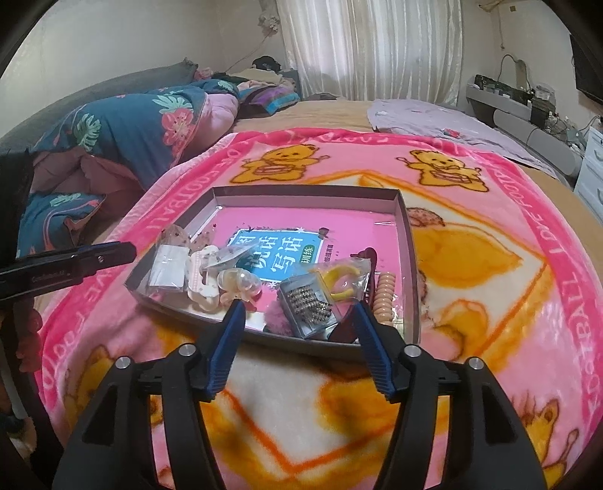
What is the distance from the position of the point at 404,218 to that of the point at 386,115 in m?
0.81

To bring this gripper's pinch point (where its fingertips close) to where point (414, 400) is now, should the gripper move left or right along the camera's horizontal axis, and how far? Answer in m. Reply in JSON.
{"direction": "right", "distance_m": 0.032}

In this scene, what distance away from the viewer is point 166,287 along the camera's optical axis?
20.2 centimetres

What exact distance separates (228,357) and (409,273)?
17.7 cm

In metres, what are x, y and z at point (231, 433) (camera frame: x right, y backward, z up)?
(-0.051, -0.126, -0.139)

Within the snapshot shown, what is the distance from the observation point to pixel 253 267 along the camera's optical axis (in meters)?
0.26

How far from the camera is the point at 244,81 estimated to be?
1642 millimetres

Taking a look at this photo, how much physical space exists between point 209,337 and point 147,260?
0.23m

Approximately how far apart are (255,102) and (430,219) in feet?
3.79

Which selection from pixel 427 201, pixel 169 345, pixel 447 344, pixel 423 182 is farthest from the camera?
pixel 423 182

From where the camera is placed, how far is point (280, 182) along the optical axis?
0.42 meters

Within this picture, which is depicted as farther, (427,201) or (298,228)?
(427,201)

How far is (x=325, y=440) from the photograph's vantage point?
0.12 m

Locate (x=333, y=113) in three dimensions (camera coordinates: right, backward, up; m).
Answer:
(0.165, -0.973, 0.646)

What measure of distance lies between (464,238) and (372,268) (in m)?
0.17

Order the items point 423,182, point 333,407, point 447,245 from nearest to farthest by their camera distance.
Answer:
point 333,407 → point 447,245 → point 423,182

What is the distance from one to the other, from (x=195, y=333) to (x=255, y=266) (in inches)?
4.02

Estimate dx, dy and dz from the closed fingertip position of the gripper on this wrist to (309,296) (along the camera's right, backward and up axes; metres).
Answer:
(0.007, -0.038, 0.001)

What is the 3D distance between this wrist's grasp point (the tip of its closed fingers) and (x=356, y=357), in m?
0.07

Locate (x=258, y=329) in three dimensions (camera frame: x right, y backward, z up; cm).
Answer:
(-3.7, -20.0, -7.5)

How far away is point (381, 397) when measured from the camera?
14.1cm

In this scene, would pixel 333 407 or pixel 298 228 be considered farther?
pixel 298 228

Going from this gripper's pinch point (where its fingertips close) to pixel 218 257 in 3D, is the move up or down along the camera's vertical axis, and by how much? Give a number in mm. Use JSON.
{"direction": "up", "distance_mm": 26}

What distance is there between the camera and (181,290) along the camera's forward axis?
0.21 meters

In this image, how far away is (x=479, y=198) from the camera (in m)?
0.32

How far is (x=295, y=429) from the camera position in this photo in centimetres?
12.9

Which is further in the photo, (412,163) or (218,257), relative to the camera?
(412,163)
